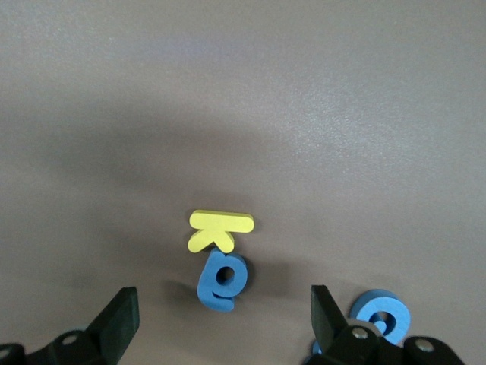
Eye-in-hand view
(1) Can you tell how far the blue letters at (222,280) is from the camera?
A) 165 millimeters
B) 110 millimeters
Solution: A
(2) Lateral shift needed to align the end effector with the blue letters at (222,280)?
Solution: 2 millimeters to the left
